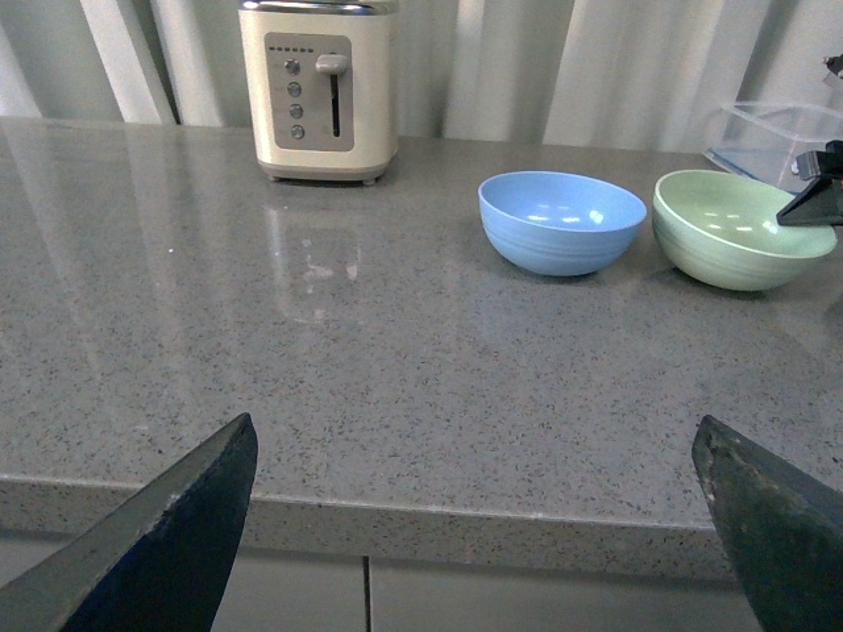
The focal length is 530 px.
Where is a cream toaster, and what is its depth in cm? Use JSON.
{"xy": [320, 58], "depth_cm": 49.5}
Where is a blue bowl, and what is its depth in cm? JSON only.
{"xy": [557, 210], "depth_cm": 47.6}
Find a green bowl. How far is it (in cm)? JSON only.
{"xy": [698, 207], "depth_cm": 47.1}
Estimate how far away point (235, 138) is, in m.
0.749
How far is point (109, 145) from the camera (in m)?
0.703
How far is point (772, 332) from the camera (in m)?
0.371
